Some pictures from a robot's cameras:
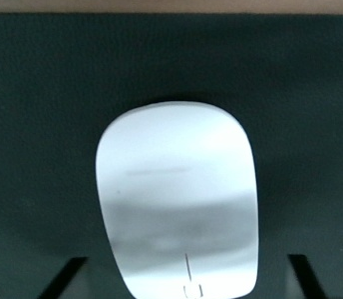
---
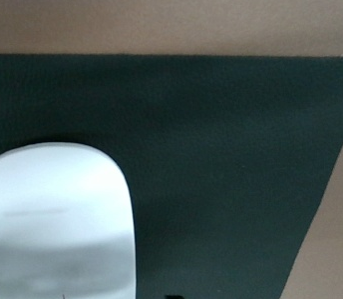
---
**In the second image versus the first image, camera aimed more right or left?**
right

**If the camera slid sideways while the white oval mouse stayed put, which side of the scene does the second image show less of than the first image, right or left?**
left

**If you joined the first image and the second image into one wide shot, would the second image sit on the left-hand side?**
no

